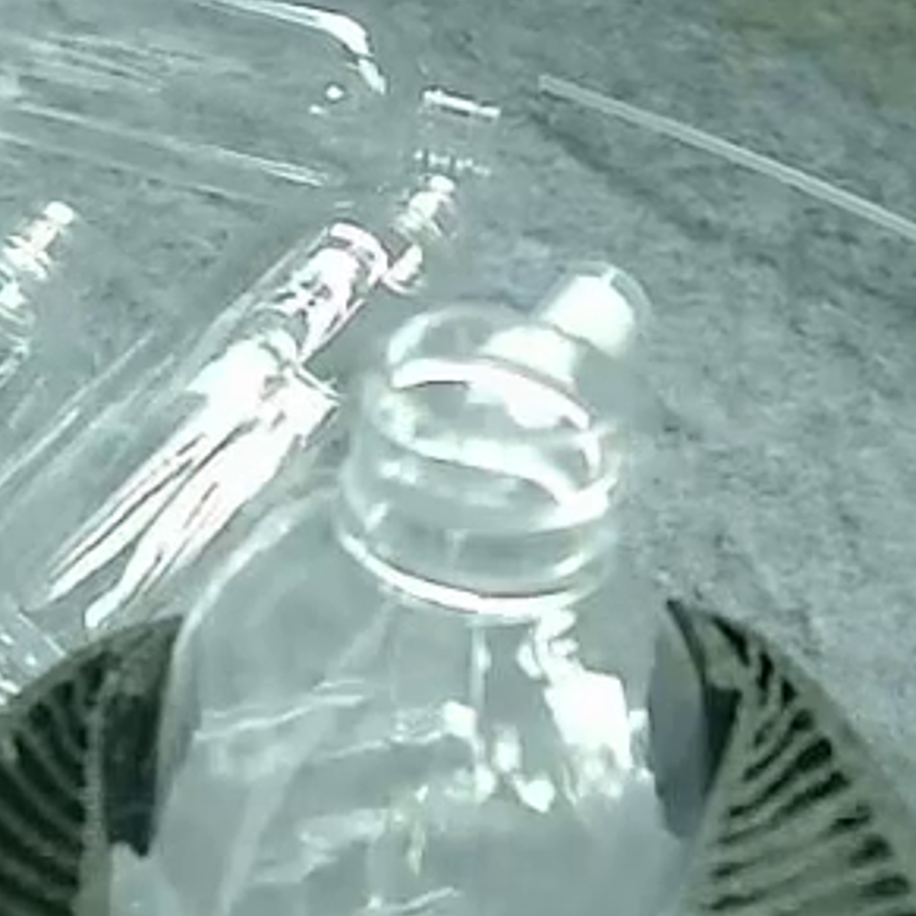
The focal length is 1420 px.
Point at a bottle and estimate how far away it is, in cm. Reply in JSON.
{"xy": [435, 725], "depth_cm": 10.1}
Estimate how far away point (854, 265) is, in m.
0.29
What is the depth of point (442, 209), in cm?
28.7
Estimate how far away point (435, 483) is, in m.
0.10
